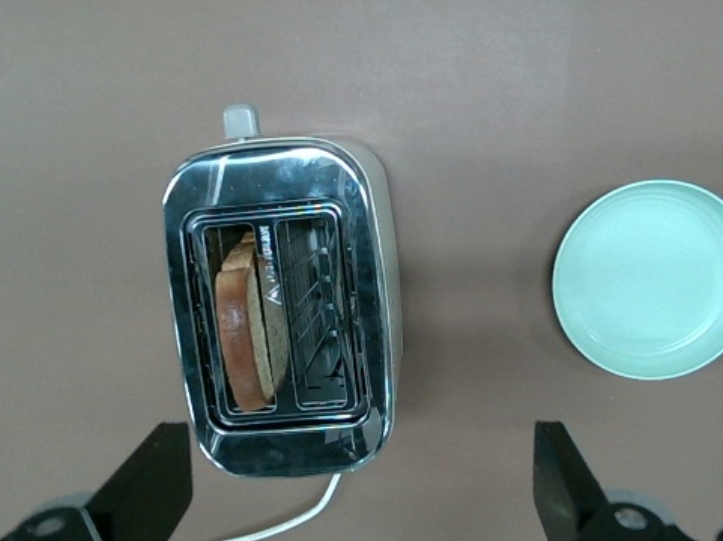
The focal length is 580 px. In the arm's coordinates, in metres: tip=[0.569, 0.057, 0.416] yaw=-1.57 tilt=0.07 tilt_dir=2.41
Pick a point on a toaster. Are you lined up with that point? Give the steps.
Toaster: at (284, 305)
Where the gripper would land: (412, 215)
Error right in the picture ~ -0.087 m
Error up in the picture ~ -0.039 m
Picture right, in the arm's axes = (cos(yaw), sin(yaw)) = (cos(-1.57), sin(-1.57)) = (0.001, -1.000)
Picture up, in the arm's axes = (-sin(yaw), cos(yaw)) = (1.000, 0.001)
Move = error right * picture right + error up * picture up = -0.087 * (0.001, -1.000) + (-0.039) * (1.000, 0.001) = (-0.039, 0.087) m
Goal = tip + move = (0.569, 0.057) + (-0.039, 0.087) = (0.530, 0.144) m
Length of the move = sqrt((-0.039)**2 + 0.087**2) = 0.095 m
Lined up (within 0.02 m)? 0.095 >= 0.02, so no
